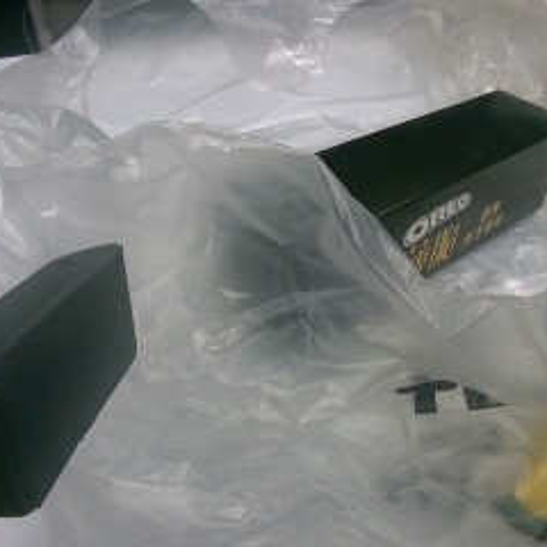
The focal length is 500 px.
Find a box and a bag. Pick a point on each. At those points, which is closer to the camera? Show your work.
Box: at (456, 185), depth ~ 19.9 cm
Bag: at (276, 343), depth ~ 14.0 cm
Depths: 14.0 < 19.9
Answer: bag
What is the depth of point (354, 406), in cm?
13.9
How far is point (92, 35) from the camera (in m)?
0.192
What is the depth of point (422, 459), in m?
0.151
